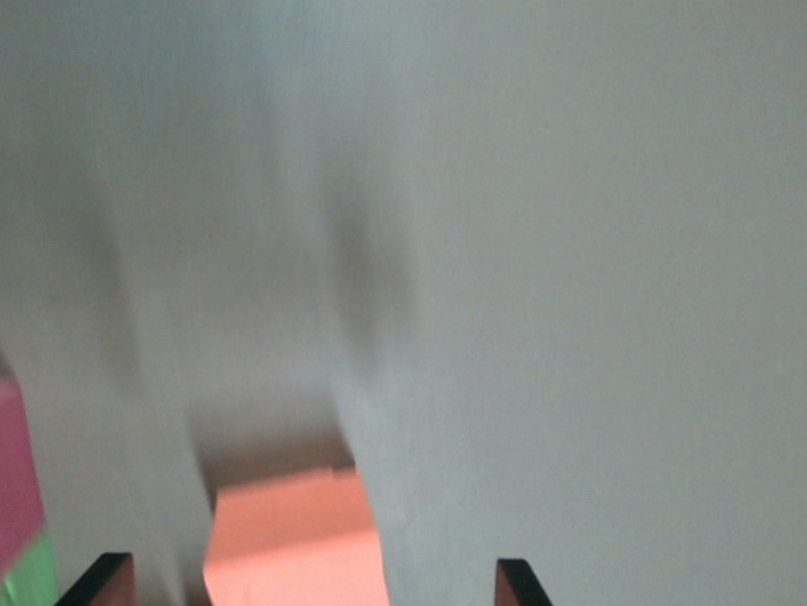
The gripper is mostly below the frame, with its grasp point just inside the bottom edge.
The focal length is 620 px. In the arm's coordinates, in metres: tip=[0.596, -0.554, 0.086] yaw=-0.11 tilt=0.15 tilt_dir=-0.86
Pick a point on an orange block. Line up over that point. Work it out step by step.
Orange block: pixel (295, 573)
Spot straight below the gripper: (311, 542)
Error right in the picture ≈ -0.005 m
Error up in the picture ≈ -0.007 m
Picture right, in the arm's axes = (cos(yaw), sin(yaw)) = (cos(-0.11), sin(-0.11)) = (0.994, -0.110)
Picture up, in the arm's axes = (-sin(yaw), cos(yaw)) = (0.110, 0.994)
Move = error right * picture right + error up * picture up = -0.005 * (0.994, -0.110) + (-0.007) * (0.110, 0.994) = (-0.006, -0.006) m
Goal = tip + move = (0.596, -0.554) + (-0.006, -0.006) = (0.590, -0.560) m
Distance to move = sqrt((-0.006)^2 + (-0.006)^2) = 0.008 m
Lined up to begin with (within 0.02 m)? 0.008 < 0.02, so yes
